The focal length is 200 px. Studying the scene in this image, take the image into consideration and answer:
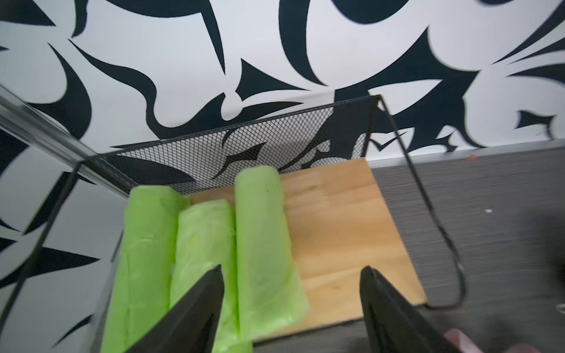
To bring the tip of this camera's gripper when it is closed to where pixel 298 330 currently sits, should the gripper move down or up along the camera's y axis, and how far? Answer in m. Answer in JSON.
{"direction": "down", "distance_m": 0.079}

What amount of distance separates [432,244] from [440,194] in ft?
0.34

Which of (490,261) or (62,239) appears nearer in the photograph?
(490,261)

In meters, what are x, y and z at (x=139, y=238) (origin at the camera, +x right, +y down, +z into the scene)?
(-0.127, 0.055, 0.169)

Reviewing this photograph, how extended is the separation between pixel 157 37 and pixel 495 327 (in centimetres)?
58.5

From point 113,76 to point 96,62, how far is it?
20mm

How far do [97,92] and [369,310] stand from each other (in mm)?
405

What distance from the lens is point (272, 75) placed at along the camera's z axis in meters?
0.29

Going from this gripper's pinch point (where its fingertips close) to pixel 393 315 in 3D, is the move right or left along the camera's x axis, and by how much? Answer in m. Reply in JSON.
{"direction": "right", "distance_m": 0.034}

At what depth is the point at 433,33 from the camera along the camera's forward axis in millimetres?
263

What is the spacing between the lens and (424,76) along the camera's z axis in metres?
0.31

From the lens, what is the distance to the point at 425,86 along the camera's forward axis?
0.33 m

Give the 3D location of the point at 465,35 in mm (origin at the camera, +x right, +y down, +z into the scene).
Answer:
(242, -171, 268)

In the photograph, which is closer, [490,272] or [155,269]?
[155,269]

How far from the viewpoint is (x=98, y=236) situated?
0.41 meters

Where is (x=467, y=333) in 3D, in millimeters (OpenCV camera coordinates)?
(257, 221, 283)

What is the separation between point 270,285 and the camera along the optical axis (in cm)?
14.7

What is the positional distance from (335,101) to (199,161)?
30.1 cm

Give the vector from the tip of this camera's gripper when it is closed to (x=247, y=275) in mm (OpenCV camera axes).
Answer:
(-31, 25, 55)

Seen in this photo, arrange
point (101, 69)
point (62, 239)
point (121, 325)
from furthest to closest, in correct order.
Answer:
point (62, 239), point (101, 69), point (121, 325)

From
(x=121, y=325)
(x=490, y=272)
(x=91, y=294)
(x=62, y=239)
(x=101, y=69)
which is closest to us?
(x=121, y=325)

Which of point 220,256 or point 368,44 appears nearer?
point 220,256

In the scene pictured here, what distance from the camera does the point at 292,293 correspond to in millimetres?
147

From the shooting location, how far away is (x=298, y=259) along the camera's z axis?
0.20 meters

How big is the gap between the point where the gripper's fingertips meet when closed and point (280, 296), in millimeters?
61

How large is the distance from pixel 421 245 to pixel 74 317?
2.097ft

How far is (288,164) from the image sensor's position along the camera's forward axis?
1.482 ft
